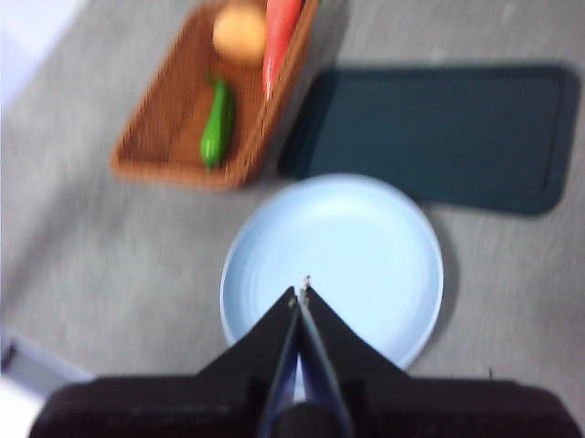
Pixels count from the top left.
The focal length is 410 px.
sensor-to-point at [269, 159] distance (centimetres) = 46.5
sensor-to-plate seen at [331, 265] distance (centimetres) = 38.3
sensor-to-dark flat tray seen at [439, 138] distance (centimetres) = 39.5
